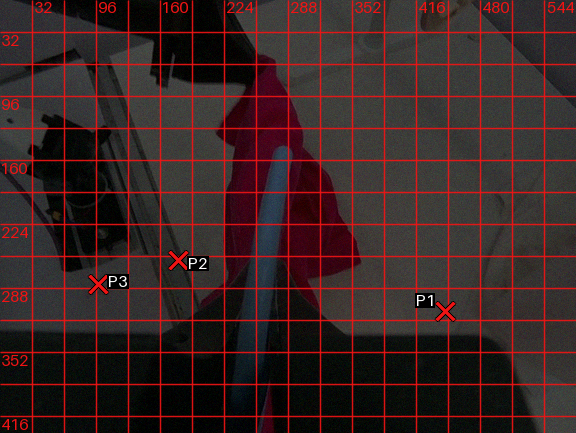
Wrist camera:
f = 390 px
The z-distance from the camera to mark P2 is 56 centimetres.
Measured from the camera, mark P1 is 52 centimetres away.
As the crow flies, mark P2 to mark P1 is 38 centimetres.
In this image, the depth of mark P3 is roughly 54 centimetres.
